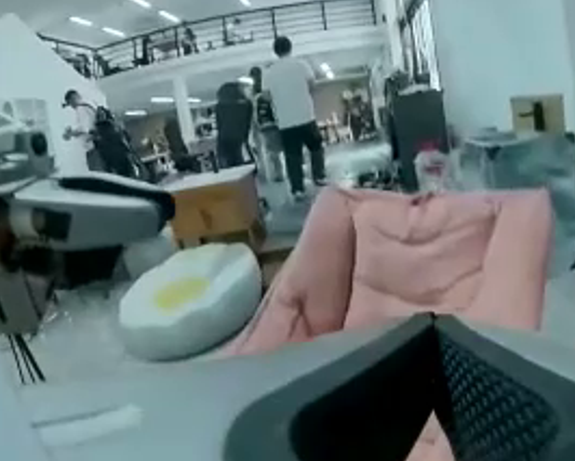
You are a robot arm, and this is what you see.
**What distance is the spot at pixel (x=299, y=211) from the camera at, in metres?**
~3.024 metres

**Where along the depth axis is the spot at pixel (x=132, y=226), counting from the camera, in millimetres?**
~231 millimetres

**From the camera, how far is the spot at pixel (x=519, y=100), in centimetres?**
~152.9 centimetres

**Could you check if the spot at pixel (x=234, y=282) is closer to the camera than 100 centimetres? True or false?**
false

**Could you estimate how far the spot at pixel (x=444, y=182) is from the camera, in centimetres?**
~189.6 centimetres

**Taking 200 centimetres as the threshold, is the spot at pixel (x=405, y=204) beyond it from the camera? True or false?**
false

